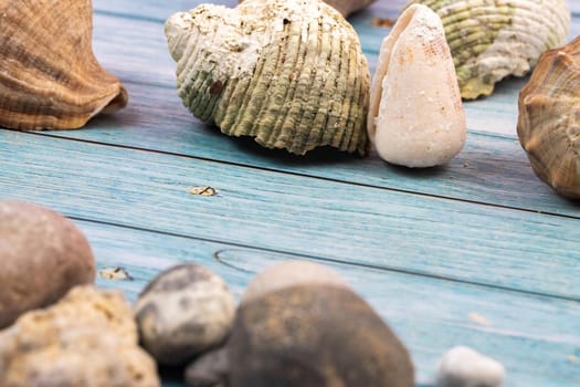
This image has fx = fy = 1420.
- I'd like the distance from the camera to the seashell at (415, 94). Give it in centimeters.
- Roughly 36.7 centimeters
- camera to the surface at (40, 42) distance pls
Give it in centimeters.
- Roughly 38.8 centimeters
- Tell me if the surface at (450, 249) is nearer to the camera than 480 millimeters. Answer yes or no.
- Yes
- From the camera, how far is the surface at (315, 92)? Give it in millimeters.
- Roughly 376 millimeters
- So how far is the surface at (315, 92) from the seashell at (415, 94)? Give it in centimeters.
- Roughly 2.7 centimeters
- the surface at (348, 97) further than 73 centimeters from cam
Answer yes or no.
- No
